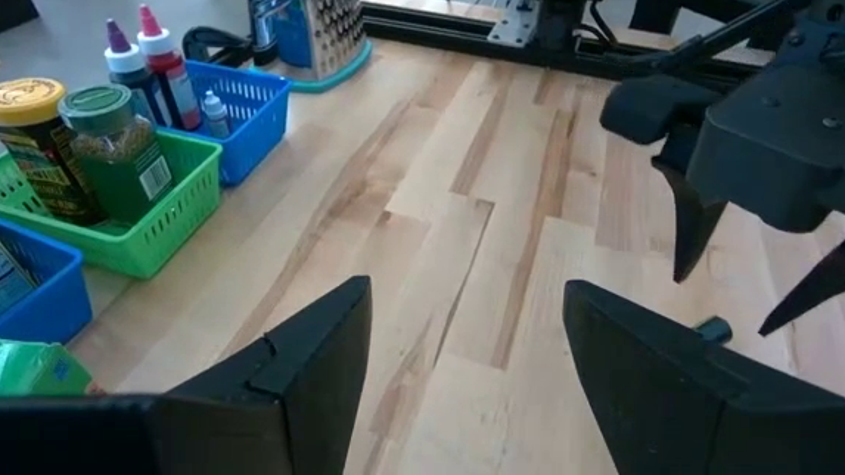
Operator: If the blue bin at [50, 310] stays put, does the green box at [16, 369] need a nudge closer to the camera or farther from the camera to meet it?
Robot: farther
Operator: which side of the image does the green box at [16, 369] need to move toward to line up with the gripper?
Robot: right
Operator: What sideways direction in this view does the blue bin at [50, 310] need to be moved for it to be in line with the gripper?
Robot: right
